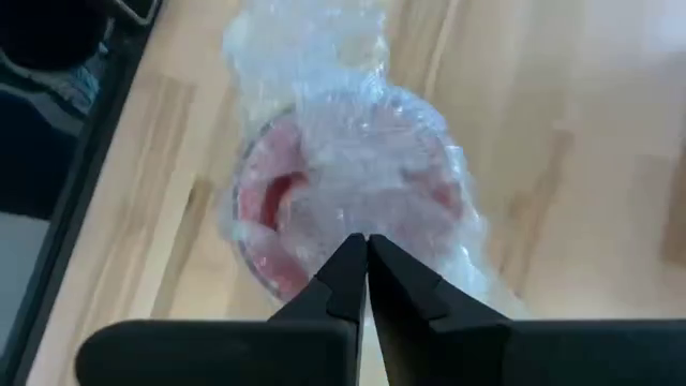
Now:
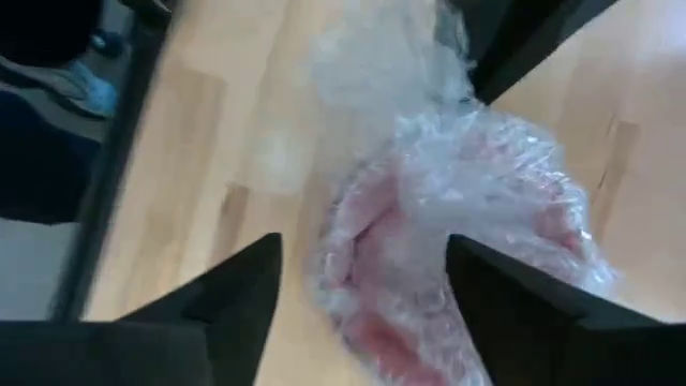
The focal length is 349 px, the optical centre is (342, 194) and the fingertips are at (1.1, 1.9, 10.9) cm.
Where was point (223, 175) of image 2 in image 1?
[189, 171]
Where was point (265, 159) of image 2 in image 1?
[228, 156]
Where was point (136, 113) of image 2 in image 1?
[115, 113]
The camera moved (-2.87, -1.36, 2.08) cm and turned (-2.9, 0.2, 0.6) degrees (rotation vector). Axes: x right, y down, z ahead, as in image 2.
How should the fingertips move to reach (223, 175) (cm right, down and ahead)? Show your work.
Match in image 1: (189, 171)
Lens distortion: small
Corrected for the turn = (189, 171) rotated by (2.9, -0.2, -0.6) degrees = (187, 155)
Disparity in x = 187 - 223 = -36 px
Pixels from centre = 187 - 342 = -155 px
Depth = (focal length * move right - pixels from centre * move ahead) / disparity = (349 * (-2.87) - (-155) * 2.08) / (-36) = (-1001.63 - (-322.4)) / (-36) = -679.23 / (-36) = 18.9 cm
Right of the camera = (x - centre x) * depth / focal length = (223 - 342) * 18.9 / 349 = -6.4 cm
Down from the camera = (y - centre y) * depth / focal length = (175 - 194) * 18.9 / 349 = -1.0 cm
Offset = (right, down, depth) - fingertips = (-6.4, -1.0, 18.9) - (1.1, 1.9, 10.9) = (-7.5, -2.9, 8.0) cm
Between the fingers? no
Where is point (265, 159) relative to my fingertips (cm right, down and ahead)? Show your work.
Match in image 1: (228, 156)
Lens distortion: small
Corrected for the turn = (228, 156) rotated by (2.9, -0.2, -0.6) degrees = (225, 139)
Disparity in x = 225 - 265 = -40 px
Pixels from centre = 225 - 342 = -117 px
Depth = (focal length * move right - pixels from centre * move ahead) / disparity = (349 * (-2.87) - (-117) * 2.08) / (-40) = (-1001.63 - (-243.36)) / (-40) = -758.27 / (-40) = 19.0 cm
Right of the camera = (x - centre x) * depth / focal length = (265 - 342) * 19.0 / 349 = -4.2 cm
Down from the camera = (y - centre y) * depth / focal length = (159 - 194) * 19.0 / 349 = -1.9 cm
Offset = (right, down, depth) - fingertips = (-4.2, -1.9, 19.0) - (1.1, 1.9, 10.9) = (-5.3, -3.8, 8.1) cm
Between the fingers? no
